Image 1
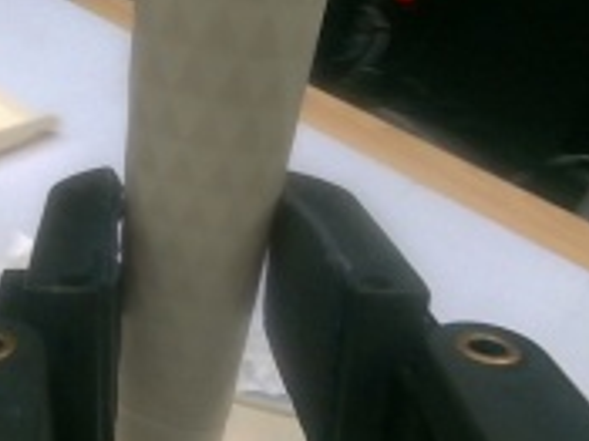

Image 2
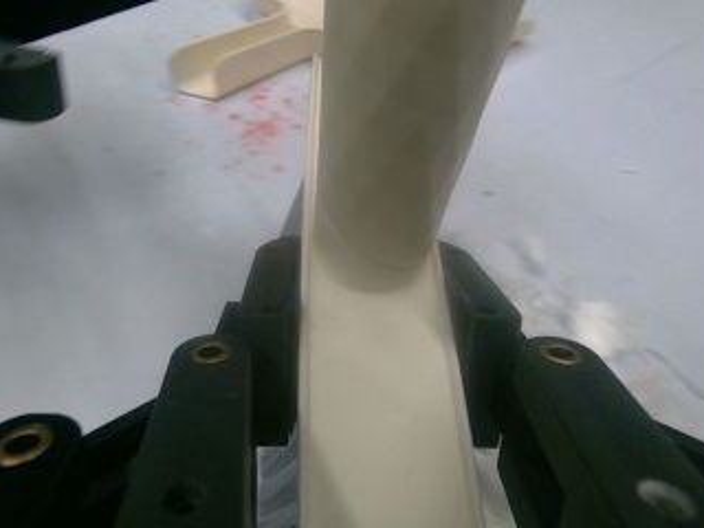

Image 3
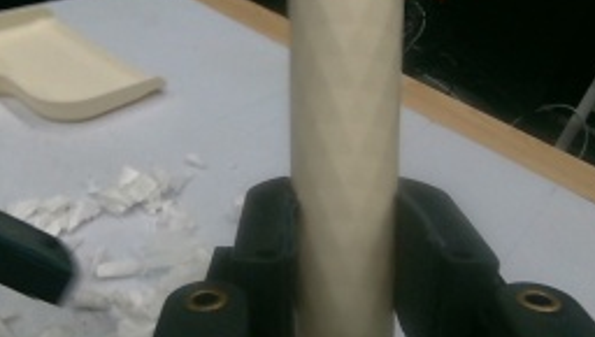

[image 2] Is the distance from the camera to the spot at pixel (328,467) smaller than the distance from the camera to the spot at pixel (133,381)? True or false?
true

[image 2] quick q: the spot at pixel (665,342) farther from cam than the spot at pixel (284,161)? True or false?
false

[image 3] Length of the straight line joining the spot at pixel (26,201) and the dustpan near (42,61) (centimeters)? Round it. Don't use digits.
eighteen centimetres

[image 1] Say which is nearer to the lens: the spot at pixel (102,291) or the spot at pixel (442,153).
the spot at pixel (102,291)

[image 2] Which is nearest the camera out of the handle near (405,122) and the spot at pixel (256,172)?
the handle near (405,122)

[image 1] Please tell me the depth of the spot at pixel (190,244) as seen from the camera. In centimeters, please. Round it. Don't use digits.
nine centimetres

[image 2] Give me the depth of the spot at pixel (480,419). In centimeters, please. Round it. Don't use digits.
eight centimetres

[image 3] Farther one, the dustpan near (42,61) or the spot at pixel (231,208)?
the dustpan near (42,61)

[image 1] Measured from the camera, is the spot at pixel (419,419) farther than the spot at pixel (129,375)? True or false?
false

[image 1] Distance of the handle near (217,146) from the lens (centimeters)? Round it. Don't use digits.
eight centimetres

